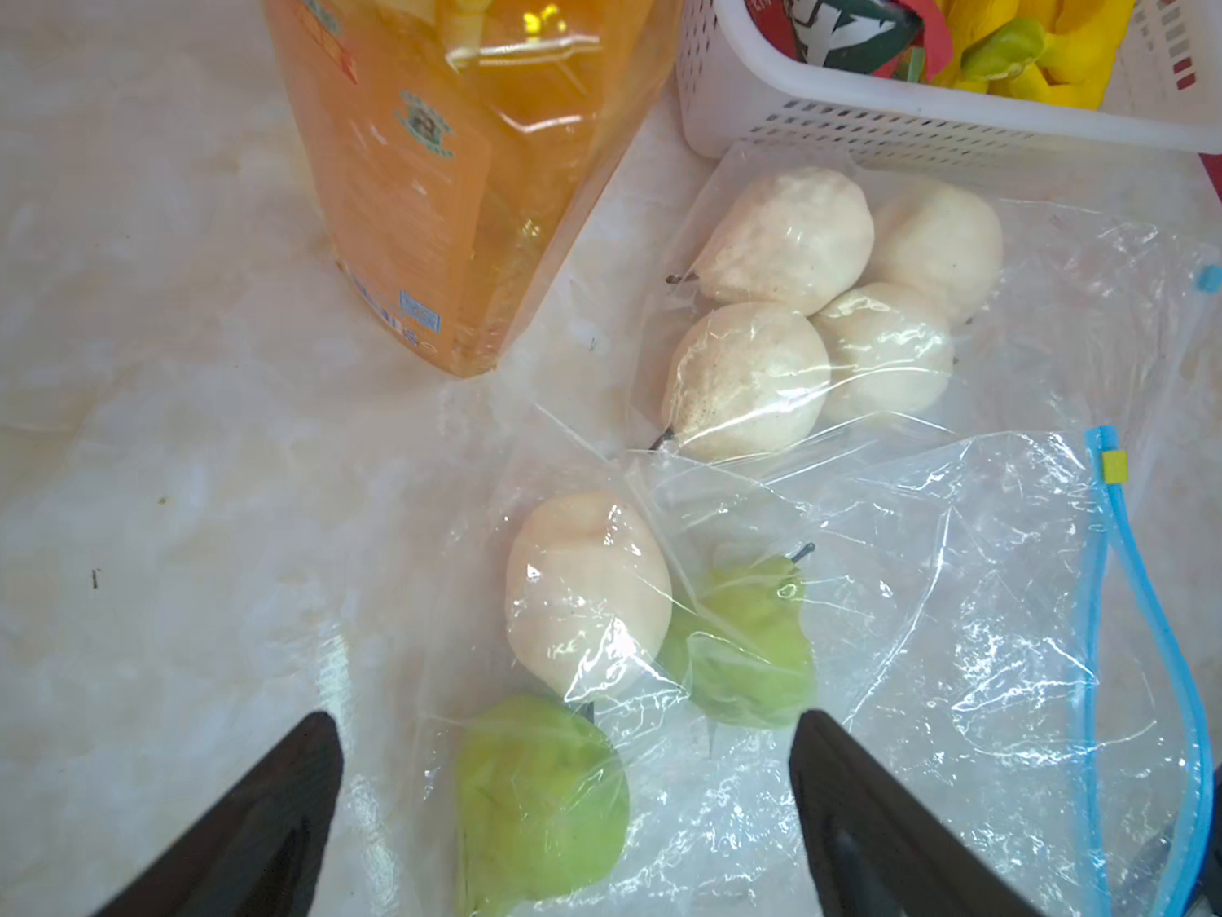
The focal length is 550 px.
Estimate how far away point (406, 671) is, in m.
0.249
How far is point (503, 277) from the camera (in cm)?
16.6
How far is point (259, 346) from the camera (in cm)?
25.4
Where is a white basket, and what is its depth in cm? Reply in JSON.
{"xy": [1180, 6], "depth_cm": 33.5}
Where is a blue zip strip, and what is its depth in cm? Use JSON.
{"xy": [1192, 828], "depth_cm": 35.0}
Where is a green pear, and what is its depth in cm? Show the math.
Pixel: (540, 770)
Edge pixels: (457, 810), (628, 808)
Span in pixels = √((628 − 457)² + (810 − 808)²) = 171 px
True span ≈ 6.5 cm
Distance = focal length × true span ÷ span in pixels = 550 × 6.5 ÷ 171 = 20.9 cm
